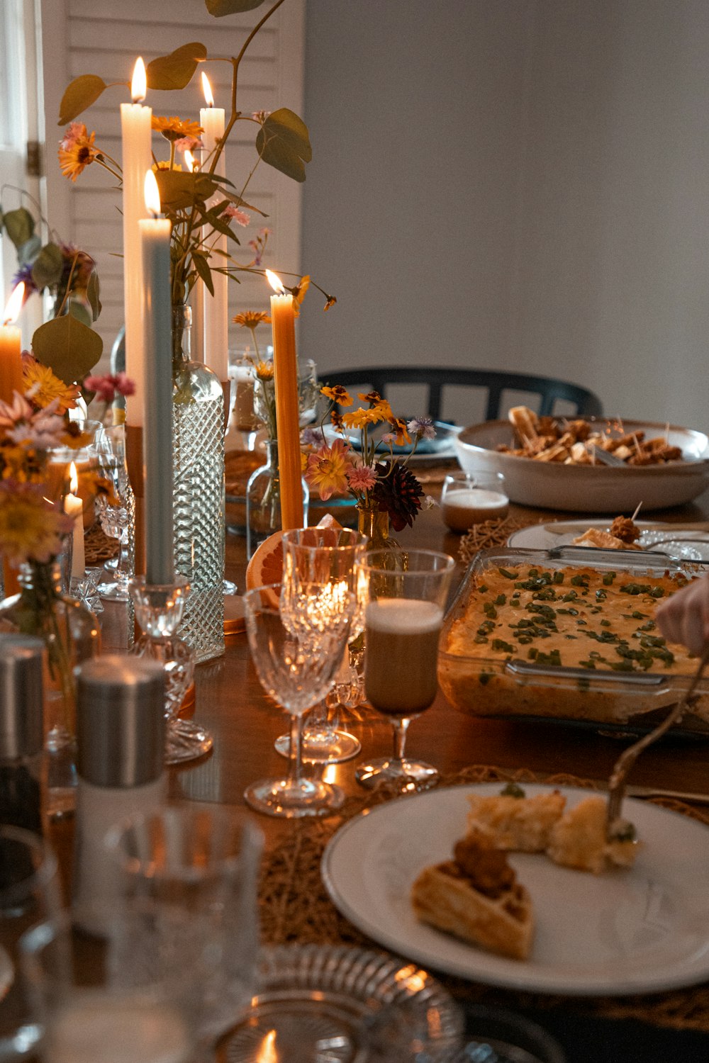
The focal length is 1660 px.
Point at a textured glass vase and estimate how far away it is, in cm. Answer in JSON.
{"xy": [198, 495], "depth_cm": 127.9}
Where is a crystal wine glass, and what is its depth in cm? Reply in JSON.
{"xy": [325, 572], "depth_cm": 113.7}
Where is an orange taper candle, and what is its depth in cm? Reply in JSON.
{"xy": [287, 406], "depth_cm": 125.4}
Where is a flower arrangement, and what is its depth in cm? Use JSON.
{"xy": [369, 458], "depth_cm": 133.8}
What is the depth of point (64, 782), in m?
1.078
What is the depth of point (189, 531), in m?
1.284
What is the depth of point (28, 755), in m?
0.978
